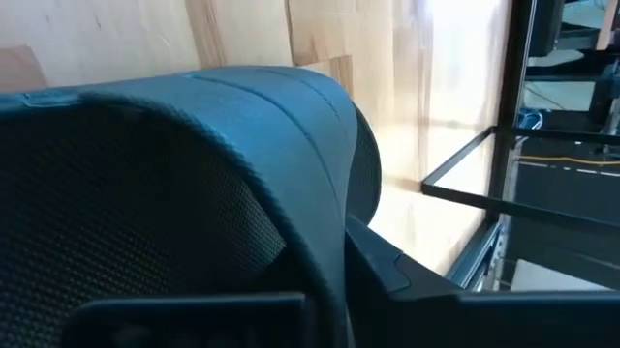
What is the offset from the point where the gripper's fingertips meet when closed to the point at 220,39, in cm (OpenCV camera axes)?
(-4.2, -6.7, 0.2)

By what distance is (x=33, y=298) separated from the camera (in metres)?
0.080

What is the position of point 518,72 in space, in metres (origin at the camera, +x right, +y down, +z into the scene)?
(0.253, -0.122, 0.374)

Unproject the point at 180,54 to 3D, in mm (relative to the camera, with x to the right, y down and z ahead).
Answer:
(-41, -39, 102)

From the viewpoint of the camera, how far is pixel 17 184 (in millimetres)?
73

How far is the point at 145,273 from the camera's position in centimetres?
9.5

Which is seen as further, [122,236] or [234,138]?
[122,236]

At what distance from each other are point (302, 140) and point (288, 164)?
1.2 centimetres

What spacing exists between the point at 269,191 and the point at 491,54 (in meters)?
0.377

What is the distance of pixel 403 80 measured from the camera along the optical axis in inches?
8.44

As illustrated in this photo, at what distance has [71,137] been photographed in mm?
76

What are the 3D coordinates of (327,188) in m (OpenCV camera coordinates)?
(0.005, 0.004, 0.082)

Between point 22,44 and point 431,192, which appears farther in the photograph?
point 431,192

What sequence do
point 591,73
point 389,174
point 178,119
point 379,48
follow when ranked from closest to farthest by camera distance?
1. point 178,119
2. point 379,48
3. point 389,174
4. point 591,73

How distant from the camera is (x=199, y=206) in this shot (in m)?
0.098

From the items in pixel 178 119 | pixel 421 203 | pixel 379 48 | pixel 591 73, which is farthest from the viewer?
pixel 591 73

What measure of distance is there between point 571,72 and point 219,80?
3.666 meters

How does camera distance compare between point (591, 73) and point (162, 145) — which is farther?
point (591, 73)

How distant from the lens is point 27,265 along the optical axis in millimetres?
78

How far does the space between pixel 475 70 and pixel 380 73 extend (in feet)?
0.592

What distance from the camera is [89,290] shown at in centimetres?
8.7

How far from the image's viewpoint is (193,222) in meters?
0.099

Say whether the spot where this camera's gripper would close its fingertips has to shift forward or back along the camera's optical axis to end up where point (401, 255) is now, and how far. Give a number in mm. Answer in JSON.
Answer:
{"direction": "back", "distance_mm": 36}

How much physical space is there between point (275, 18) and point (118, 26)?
0.060 meters

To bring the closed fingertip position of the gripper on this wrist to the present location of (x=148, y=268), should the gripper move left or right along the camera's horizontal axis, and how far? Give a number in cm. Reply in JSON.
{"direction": "left", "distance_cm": 5.9}

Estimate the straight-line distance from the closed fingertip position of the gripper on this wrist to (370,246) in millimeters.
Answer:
32

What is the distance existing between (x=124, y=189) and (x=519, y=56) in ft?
1.414
